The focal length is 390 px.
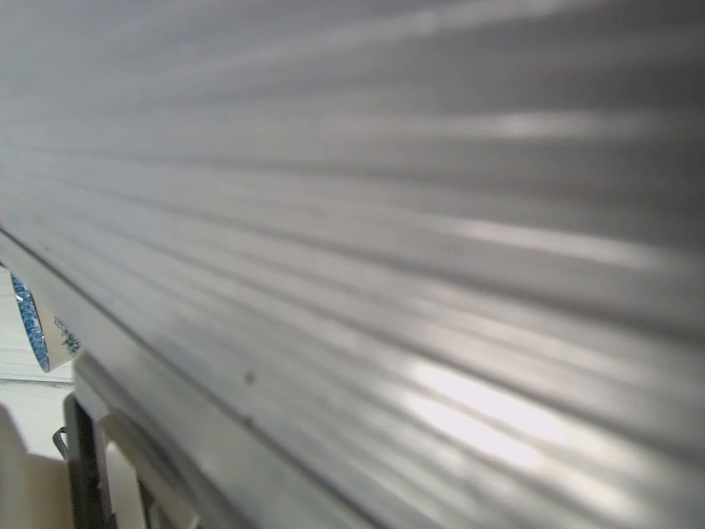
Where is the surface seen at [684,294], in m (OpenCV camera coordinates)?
(0.027, 0.002, 0.027)

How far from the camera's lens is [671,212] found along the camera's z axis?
28mm

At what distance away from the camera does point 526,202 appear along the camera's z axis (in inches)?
1.42

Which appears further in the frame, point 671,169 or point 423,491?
point 423,491

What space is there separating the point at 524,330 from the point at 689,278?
0.050 feet

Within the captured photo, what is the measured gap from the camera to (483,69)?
38mm

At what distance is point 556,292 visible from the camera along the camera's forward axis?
0.04 meters

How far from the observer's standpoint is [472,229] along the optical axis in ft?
0.13

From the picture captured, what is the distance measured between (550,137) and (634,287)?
0.58 inches

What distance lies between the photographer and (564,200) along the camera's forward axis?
3.4cm

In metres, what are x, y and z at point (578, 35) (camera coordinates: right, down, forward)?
(0.020, -0.019, 0.032)

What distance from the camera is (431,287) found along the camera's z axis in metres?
0.04

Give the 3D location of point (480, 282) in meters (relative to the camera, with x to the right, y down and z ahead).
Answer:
(0.014, 0.002, 0.040)

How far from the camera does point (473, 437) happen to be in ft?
0.14

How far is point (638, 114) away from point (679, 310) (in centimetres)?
1.6

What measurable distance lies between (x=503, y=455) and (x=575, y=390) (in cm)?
1.2

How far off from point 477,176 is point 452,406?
25mm

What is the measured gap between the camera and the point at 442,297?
4.4 centimetres

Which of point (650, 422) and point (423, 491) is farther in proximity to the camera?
point (423, 491)
